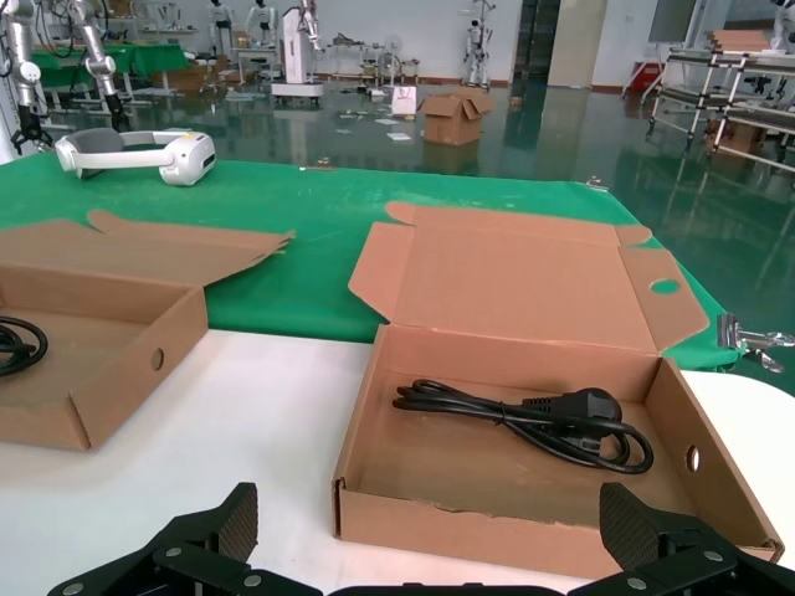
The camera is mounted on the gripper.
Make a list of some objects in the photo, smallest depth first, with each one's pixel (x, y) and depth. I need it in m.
coiled black power cable: [572, 426], 0.348 m
coiled black power cable: [15, 355], 0.425 m
open brown cardboard box: [508, 307], 0.444 m
open brown cardboard box: [118, 304], 0.499 m
metal clamp: [754, 347], 0.504 m
white VR headset: [186, 158], 0.816 m
closed brown cardboard box: [454, 118], 3.562 m

